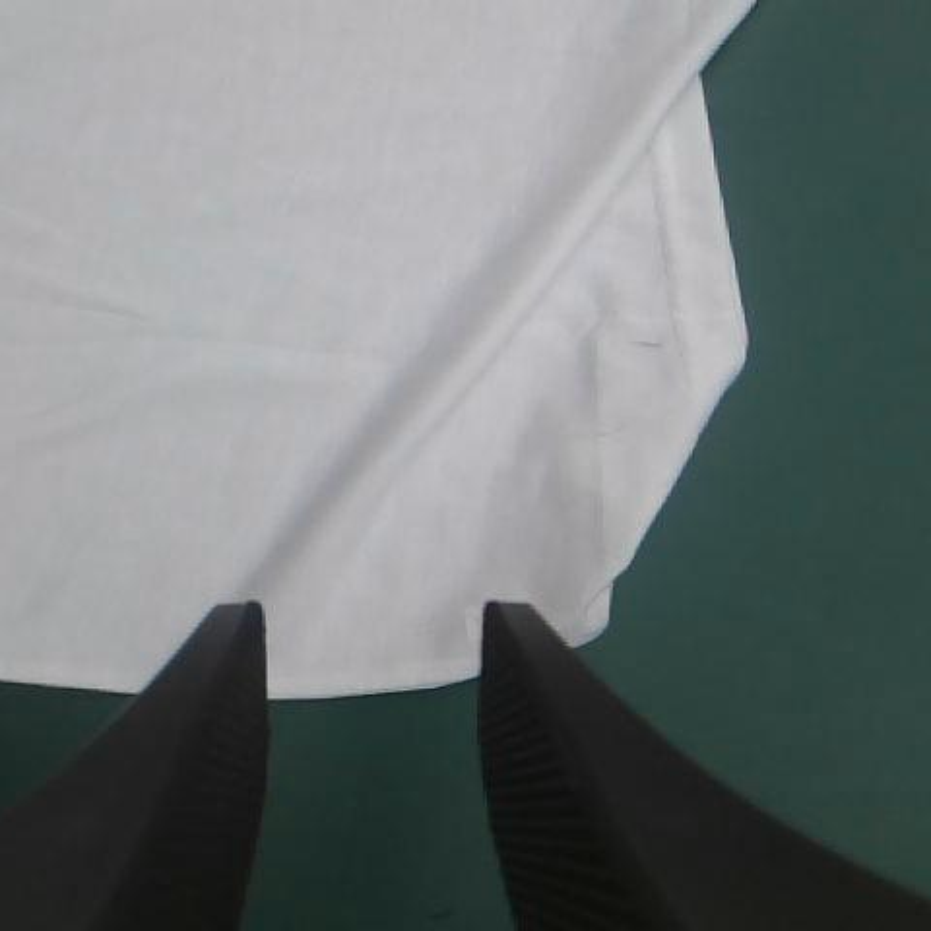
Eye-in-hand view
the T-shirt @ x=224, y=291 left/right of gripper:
Left
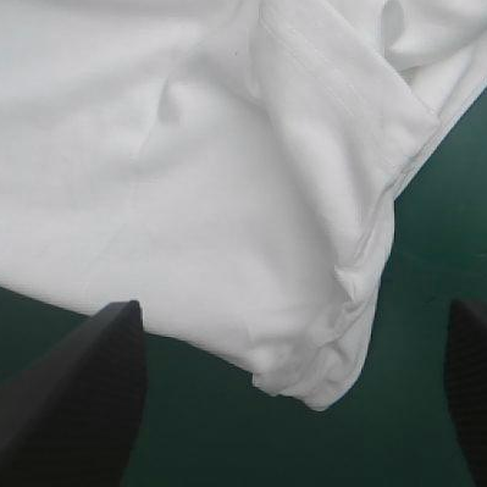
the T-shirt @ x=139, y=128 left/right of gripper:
Left
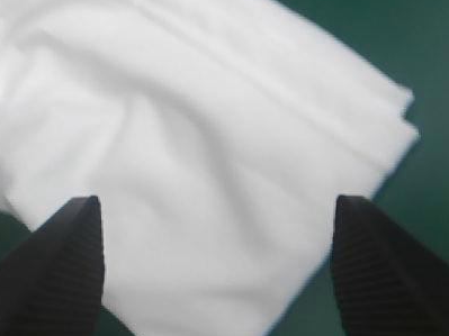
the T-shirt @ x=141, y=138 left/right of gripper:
Left
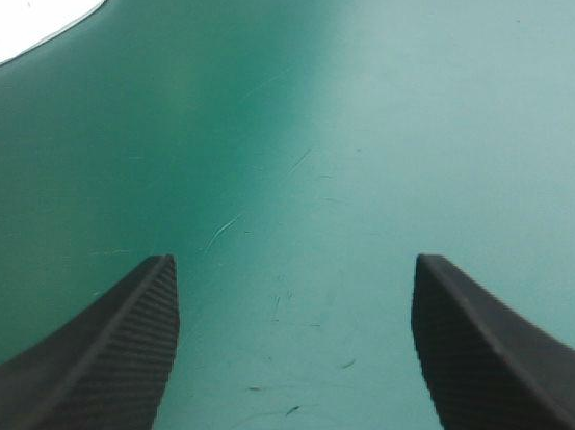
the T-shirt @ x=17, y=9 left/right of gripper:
Left
